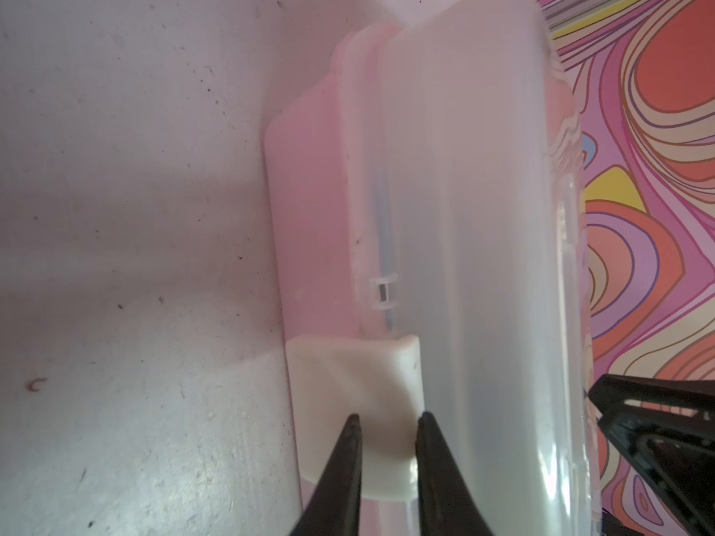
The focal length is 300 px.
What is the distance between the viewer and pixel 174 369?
134 mm

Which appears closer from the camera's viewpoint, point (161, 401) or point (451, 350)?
point (451, 350)

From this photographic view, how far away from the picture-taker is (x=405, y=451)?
9.5 cm

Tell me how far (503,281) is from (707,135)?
0.670 meters

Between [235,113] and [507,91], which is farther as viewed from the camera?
[235,113]

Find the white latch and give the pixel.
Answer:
(349, 371)

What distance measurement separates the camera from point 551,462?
0.285ft

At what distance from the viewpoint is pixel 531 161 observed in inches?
3.16

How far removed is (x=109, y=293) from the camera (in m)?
0.120

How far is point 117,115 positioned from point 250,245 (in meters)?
0.067

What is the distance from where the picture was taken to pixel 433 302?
0.098m

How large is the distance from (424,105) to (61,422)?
154 mm

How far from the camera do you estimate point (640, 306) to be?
0.518m

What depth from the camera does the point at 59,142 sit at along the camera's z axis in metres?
0.112

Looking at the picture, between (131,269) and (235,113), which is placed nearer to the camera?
(131,269)

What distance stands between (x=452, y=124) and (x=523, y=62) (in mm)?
24

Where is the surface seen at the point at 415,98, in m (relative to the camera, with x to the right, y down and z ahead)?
(0.019, -0.051, 0.094)

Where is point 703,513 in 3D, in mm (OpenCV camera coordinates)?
(146, 97, 113)
